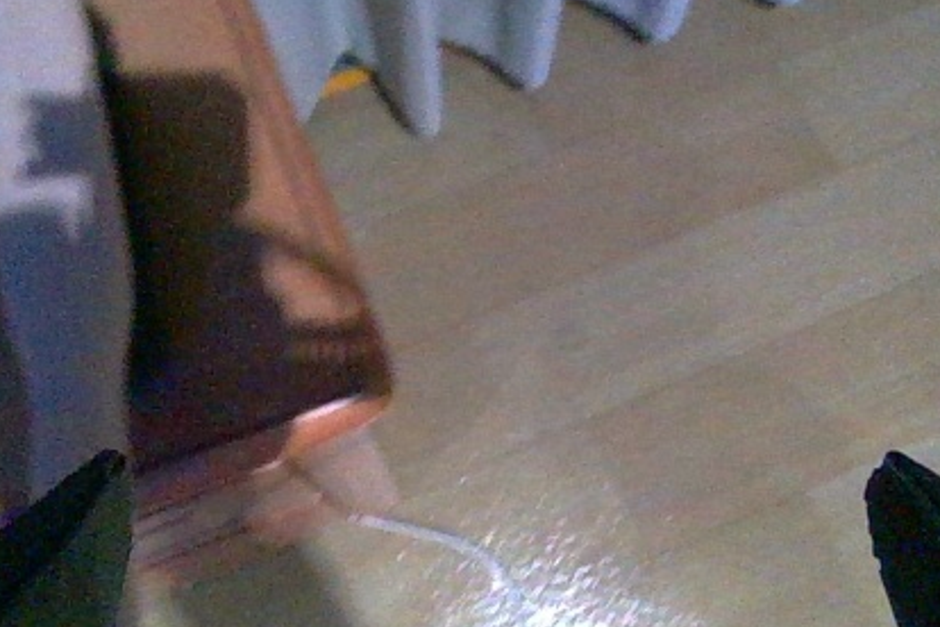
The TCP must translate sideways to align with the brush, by 0.12 meters left.
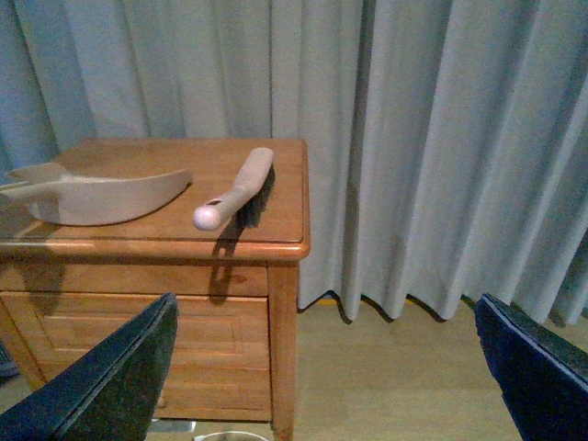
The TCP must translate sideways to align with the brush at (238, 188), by 0.07 meters left.
